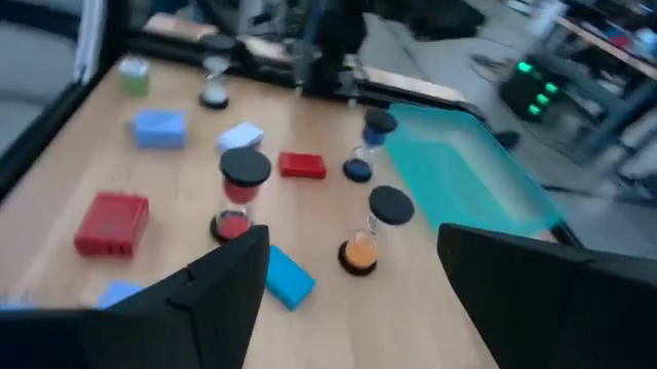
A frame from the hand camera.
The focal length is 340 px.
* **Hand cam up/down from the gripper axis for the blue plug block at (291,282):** down
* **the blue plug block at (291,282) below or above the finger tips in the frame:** below
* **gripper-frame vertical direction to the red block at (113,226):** down
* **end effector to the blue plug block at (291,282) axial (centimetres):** 17.4
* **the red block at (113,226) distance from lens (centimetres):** 29.9
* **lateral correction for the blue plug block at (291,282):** left
